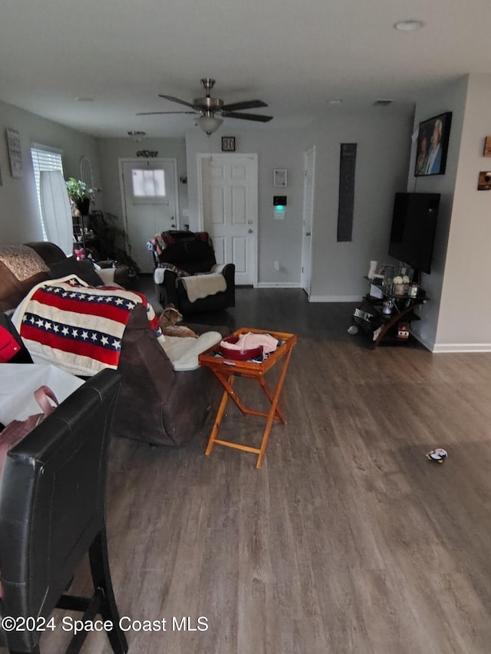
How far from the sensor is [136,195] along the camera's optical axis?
24.9 ft

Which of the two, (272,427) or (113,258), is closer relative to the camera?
(272,427)

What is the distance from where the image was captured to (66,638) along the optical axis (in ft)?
5.03

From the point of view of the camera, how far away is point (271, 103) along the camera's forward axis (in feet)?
14.8

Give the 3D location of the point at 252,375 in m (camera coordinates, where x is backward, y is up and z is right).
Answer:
(-2.26, -0.25, 0.03)

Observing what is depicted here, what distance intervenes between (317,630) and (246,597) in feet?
0.93

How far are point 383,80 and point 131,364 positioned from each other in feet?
10.6

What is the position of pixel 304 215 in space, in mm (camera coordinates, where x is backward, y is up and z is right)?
(-6633, 1690, 892)

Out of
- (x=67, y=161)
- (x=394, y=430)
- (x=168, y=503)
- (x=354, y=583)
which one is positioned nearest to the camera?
(x=354, y=583)

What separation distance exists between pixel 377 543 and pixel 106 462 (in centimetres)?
129

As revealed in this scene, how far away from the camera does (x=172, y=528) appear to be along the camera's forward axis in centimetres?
200

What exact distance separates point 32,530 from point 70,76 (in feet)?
11.9

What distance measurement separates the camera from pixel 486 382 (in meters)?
3.52

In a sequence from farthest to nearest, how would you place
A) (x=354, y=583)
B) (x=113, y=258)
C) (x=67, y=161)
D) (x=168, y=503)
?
(x=113, y=258), (x=67, y=161), (x=168, y=503), (x=354, y=583)

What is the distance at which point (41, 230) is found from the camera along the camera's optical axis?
5137 mm

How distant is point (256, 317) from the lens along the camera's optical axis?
5312mm

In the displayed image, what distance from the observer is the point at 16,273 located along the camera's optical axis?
3504 millimetres

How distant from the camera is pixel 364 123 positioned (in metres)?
5.40

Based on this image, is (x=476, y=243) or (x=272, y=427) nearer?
(x=272, y=427)

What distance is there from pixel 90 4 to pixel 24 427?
2.11 m

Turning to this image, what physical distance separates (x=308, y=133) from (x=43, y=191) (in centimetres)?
357

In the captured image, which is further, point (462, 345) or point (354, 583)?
point (462, 345)

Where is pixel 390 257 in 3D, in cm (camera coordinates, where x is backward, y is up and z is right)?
(-561, 90, 187)
